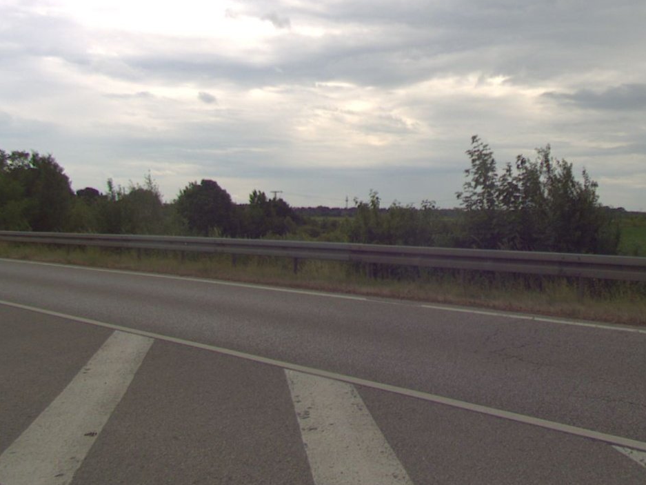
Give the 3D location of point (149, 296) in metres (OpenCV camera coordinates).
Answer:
(-2.80, 0.84, 11.47)

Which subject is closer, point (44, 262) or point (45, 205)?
point (44, 262)

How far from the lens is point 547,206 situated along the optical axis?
44.1 ft

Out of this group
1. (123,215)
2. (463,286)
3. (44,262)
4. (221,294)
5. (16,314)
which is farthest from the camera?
(123,215)

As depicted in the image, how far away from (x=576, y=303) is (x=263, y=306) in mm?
4390

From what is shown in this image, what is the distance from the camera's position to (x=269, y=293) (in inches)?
455

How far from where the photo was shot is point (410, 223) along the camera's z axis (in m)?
14.0

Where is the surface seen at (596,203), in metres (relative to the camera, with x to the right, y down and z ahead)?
(5.21, -0.70, 12.76)

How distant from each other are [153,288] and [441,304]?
5.49m

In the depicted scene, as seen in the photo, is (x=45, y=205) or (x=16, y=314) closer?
(x=16, y=314)

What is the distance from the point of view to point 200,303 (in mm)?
10597

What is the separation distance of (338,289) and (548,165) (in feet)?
17.1

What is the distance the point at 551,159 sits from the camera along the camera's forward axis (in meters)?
13.5

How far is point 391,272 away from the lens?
43.5 ft

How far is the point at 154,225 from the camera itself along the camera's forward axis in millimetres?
21694

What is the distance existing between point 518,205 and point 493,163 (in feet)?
3.59

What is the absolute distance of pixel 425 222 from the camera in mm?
13370

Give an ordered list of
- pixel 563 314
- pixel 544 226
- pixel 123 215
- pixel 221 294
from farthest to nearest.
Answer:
pixel 123 215 → pixel 544 226 → pixel 221 294 → pixel 563 314

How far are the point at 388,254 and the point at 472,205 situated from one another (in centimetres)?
292

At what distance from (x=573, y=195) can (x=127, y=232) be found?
13.8 metres

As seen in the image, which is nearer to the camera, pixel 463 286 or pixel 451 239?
pixel 463 286

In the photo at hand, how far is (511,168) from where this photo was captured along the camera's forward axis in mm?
12523

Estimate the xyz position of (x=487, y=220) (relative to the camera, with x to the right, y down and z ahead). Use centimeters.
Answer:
(316, -41, 1296)
